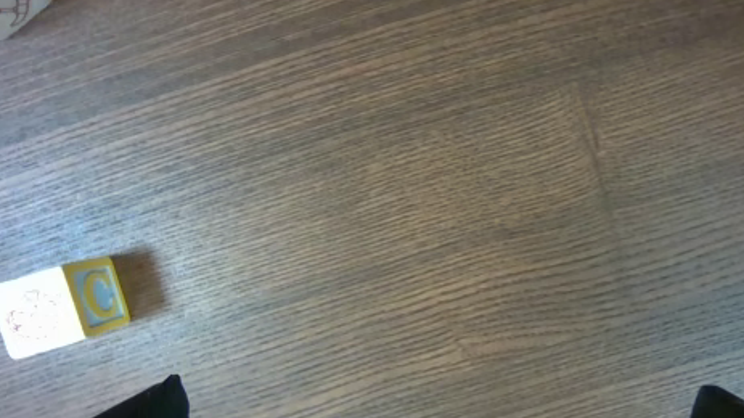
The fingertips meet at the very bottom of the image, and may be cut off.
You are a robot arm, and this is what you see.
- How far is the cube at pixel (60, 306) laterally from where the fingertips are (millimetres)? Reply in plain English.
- Roughly 143 mm to the left for the cube at pixel (60, 306).
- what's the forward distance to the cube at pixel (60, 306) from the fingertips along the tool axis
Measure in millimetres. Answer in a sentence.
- That'd be 90 mm.
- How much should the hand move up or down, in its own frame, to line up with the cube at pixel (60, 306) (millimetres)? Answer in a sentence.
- The up/down move of the end effector in its own frame that lines it up with the cube at pixel (60, 306) is 39 mm down.
